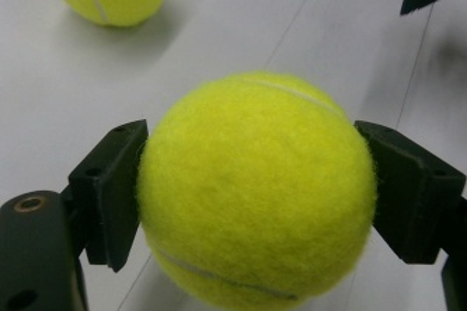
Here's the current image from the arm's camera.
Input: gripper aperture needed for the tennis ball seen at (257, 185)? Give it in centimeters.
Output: roughly 6.7 centimeters
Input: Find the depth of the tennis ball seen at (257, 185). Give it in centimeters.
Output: 7.4 centimeters or so.
